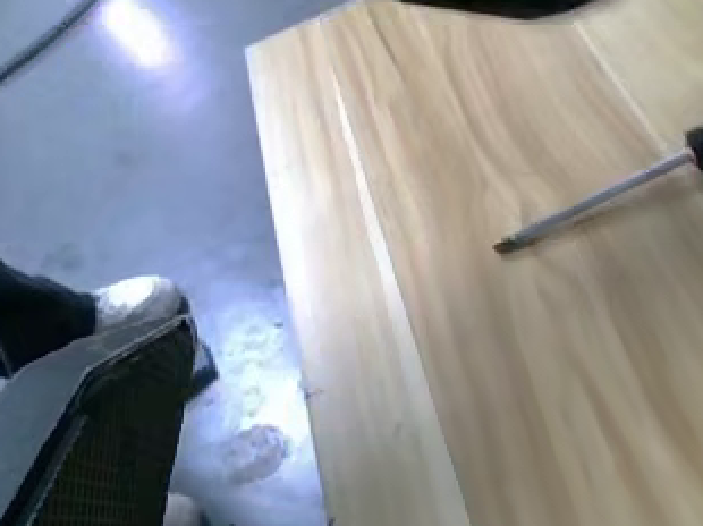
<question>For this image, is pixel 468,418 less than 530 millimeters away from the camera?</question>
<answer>Yes</answer>
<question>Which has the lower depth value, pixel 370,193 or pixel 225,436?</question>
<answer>pixel 370,193</answer>
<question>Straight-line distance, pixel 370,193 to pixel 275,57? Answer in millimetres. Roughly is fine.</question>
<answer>153</answer>
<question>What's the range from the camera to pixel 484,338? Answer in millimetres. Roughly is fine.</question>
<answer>368</answer>
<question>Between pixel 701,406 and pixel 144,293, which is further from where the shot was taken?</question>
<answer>pixel 144,293</answer>
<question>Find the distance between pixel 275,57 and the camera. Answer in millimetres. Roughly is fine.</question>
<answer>559</answer>
